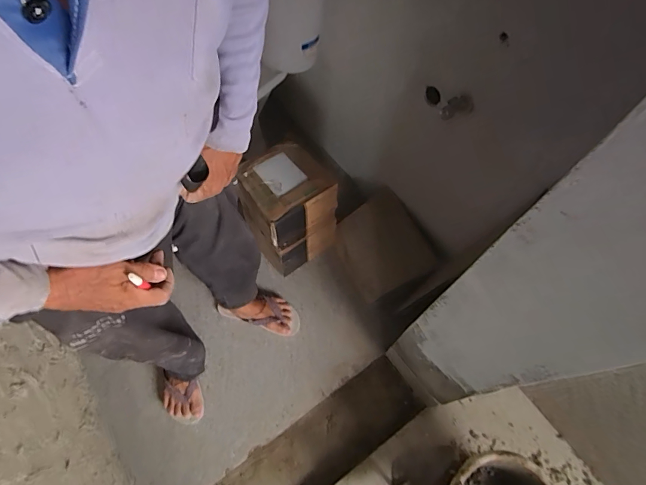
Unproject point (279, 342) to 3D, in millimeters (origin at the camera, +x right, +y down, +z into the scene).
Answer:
(-133, 294, 1143)

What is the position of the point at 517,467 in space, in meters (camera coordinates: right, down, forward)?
(0.426, 0.495, 0.909)

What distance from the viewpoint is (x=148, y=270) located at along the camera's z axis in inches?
17.00

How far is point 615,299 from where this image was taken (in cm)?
42.2

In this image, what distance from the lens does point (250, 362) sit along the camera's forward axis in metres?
1.115

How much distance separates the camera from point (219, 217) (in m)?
0.615

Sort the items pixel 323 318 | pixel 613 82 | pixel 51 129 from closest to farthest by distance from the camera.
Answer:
pixel 51 129
pixel 613 82
pixel 323 318

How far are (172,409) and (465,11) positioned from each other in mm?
1142

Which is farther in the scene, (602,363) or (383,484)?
(383,484)

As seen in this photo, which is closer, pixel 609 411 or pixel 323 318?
pixel 609 411

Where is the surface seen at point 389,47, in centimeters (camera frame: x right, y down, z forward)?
(15.6, -46.8, 91.0)

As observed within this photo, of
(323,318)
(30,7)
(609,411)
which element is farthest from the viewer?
(323,318)

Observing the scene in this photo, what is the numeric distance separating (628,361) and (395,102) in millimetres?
754

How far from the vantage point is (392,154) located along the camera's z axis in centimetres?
110.4

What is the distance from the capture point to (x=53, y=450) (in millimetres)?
720

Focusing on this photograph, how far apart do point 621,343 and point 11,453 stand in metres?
0.873

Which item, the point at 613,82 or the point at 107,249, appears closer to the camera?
the point at 107,249

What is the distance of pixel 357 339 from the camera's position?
116.2 cm

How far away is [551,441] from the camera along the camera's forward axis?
1.063 m

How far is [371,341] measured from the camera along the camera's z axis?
1.158 meters

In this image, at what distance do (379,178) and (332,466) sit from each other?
80.9 cm

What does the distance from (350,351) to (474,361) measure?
48.7 centimetres

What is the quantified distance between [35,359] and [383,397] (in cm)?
86.4
